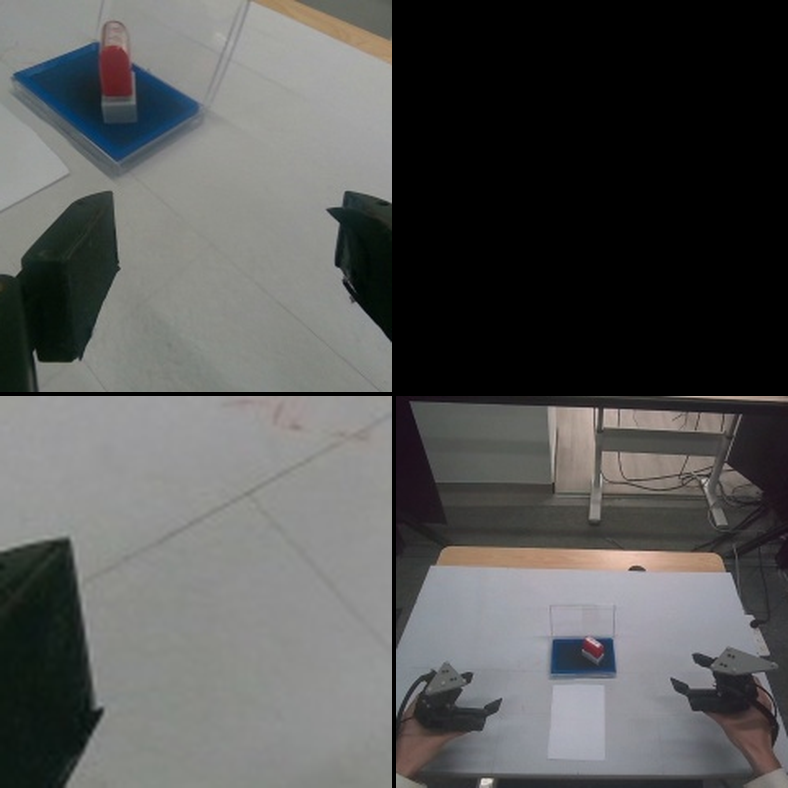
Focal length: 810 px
Prompt: Give the depth of the surface at (x=42, y=645) relative to the camera. Answer in millimeters. A rough figure will do. Tell me briefly.
Response: Depth: 94 millimetres.

Prompt: How far is the surface at (x=179, y=501) from where the picture was taken? Answer in millimeters. A rough figure will do. Tell me briefly.
Response: 185 millimetres.

Prompt: Please tell me the depth of the surface at (x=190, y=641) as seen from the camera. Answer in millimeters. A rough figure will do. Tell me briefly.
Response: About 165 millimetres.

Prompt: What's the range from the camera to the surface at (x=53, y=438)? Answer in millimeters. A rough figure will do. Tell me briefly.
Response: It's 199 millimetres away.

